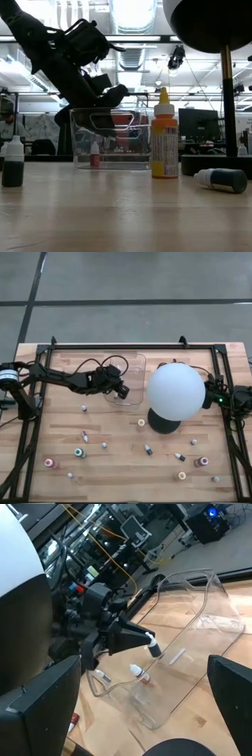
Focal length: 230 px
Q: How far are the tips of the gripper jaws from the vial @ column 153, row 650?
[A] 16.5 centimeters
[B] 30.8 centimeters
[C] 57.5 centimeters
[D] 8.9 centimeters
A: [B]
